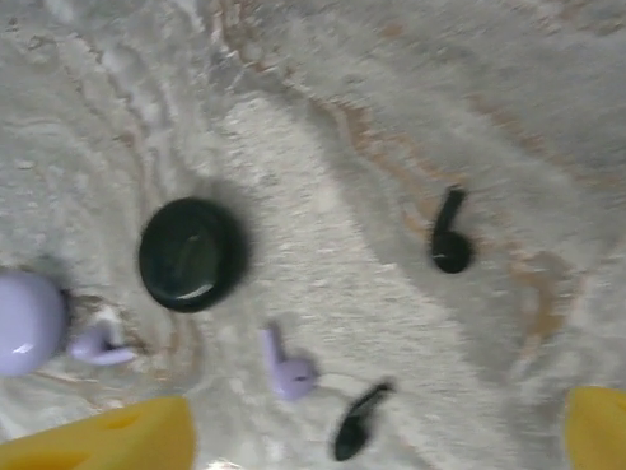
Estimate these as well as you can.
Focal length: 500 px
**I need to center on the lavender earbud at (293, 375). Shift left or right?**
left

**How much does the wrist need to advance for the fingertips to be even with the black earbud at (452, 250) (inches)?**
3.6

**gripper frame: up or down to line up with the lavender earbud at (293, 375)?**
down

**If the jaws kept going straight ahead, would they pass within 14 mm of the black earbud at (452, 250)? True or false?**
False.

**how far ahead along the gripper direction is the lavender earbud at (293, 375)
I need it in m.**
0.084

